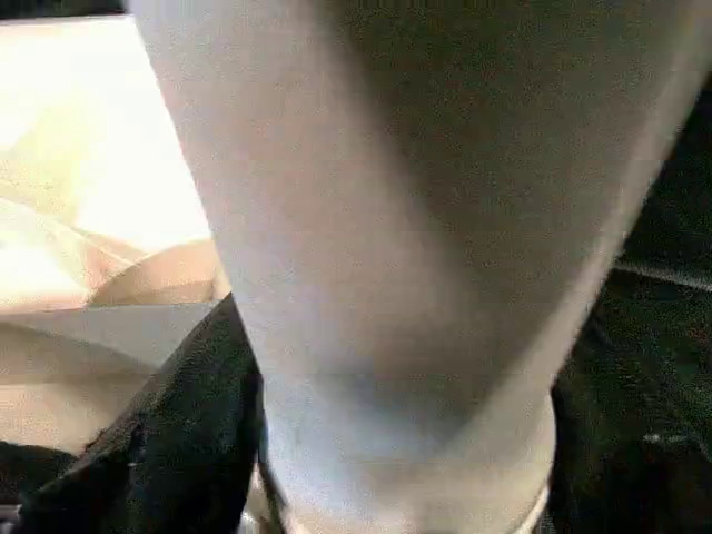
**Question:** How far does the tube at [378, 224] lie from the point of view of this shot, in millimeters? Return JSON.
**Answer:** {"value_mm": 43}

**Question:** what depth is the spot at pixel [625, 491] at
In millimeters, please. Return JSON.
**Answer:** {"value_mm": 62}

**Question:** Could you tell me how far apart the tube at [378, 224] and the spot at pixel [471, 172] really are, in millimeters? Return JSON.
**Answer:** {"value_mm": 10}

**Question:** Estimate how far from the lens the spot at pixel [178, 391] is. In millimeters, please. Return JSON.
**Answer:** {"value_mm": 67}

**Question:** How far does the spot at pixel [333, 226] lie from the point of view of this shot, in millimeters? Return JSON.
**Answer:** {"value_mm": 44}

